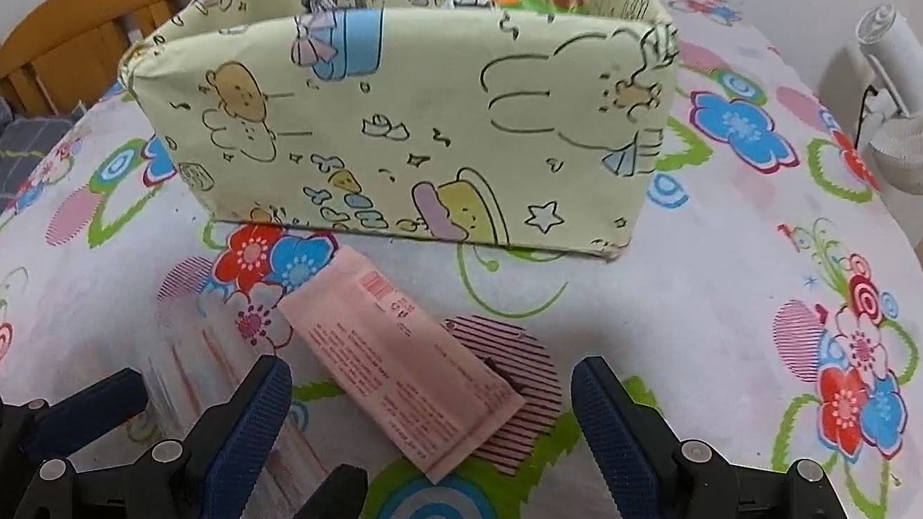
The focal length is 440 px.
### Determine the physical width of the pink packet @ 435,399. Reply in plain English.
The true width of the pink packet @ 435,399 is 3.8 centimetres.

### How far apart, point to point, are the yellow cartoon-print box @ 317,93 and the pink packet @ 435,399? Reply in plain English.
The direct distance between the yellow cartoon-print box @ 317,93 and the pink packet @ 435,399 works out to 10.1 centimetres.

